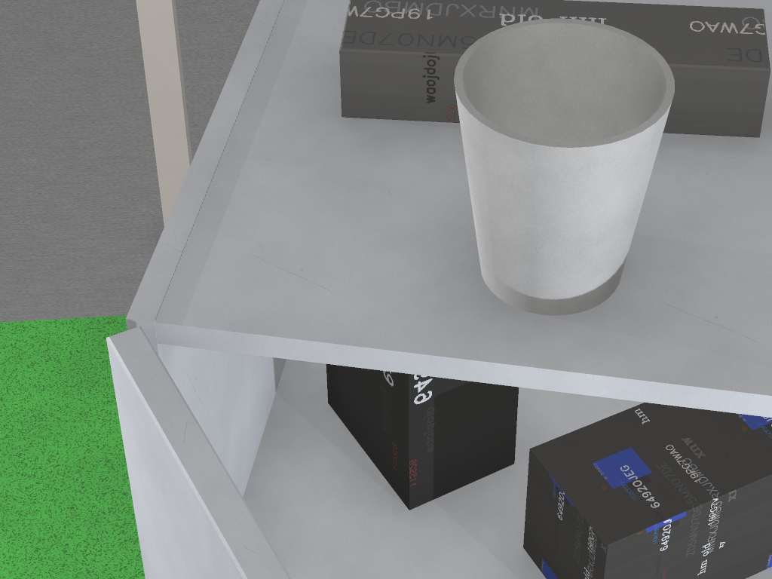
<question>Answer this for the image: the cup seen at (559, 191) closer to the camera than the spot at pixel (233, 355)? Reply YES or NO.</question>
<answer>YES</answer>
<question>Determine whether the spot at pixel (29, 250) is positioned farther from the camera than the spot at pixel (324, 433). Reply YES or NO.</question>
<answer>YES</answer>
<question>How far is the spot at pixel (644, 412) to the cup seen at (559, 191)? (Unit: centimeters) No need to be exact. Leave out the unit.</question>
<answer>22</answer>
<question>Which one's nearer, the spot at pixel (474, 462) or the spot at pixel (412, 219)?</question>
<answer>spot at pixel (412, 219)</answer>
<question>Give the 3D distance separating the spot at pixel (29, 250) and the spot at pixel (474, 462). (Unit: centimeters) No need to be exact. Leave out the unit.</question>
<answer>193</answer>
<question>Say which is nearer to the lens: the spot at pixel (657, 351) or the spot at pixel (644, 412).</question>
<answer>spot at pixel (657, 351)</answer>
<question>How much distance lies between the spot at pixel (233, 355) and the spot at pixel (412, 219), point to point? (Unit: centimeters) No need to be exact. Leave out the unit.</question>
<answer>14</answer>
